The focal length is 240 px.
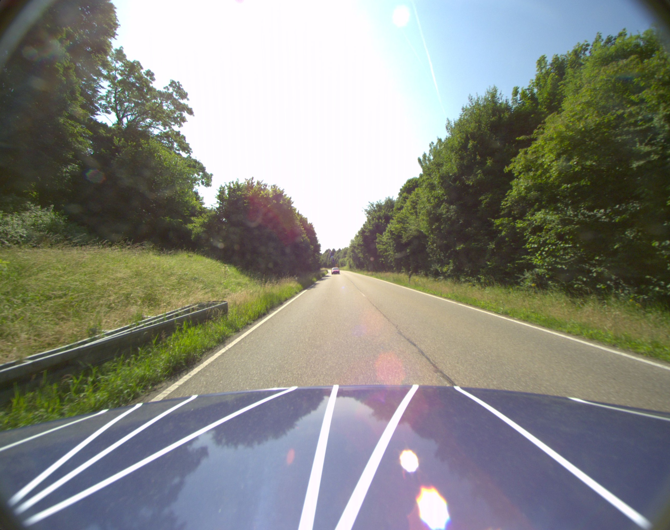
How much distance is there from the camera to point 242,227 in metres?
22.5

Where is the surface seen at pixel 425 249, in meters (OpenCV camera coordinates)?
(7.71, -1.53, 20.32)

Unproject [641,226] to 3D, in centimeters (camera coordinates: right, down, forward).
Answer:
(698, -94, 538)

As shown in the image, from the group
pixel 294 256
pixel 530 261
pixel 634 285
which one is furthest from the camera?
pixel 294 256

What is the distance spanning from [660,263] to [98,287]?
14.0 meters

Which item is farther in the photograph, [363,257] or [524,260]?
[363,257]

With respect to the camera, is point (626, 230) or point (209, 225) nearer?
point (626, 230)

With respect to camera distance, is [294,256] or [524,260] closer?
[524,260]

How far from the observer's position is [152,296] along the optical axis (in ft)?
24.3

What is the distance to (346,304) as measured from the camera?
10.1 meters

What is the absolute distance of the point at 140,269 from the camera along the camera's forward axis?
8.97 meters

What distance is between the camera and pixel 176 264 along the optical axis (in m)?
13.1

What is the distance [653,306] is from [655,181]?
292cm

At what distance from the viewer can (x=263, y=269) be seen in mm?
20906

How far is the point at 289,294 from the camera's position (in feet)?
40.5

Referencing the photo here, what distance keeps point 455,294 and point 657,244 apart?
225 inches

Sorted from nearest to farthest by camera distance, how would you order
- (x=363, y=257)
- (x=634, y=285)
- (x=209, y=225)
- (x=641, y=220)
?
1. (x=641, y=220)
2. (x=634, y=285)
3. (x=209, y=225)
4. (x=363, y=257)

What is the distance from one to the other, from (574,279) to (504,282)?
3.16 m

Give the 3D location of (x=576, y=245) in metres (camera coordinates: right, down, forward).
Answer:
(6.95, -0.65, 6.81)

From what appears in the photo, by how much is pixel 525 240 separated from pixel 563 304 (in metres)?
2.99

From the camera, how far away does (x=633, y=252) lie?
5.64m

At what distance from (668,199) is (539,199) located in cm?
429

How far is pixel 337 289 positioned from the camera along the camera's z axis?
55.2 feet
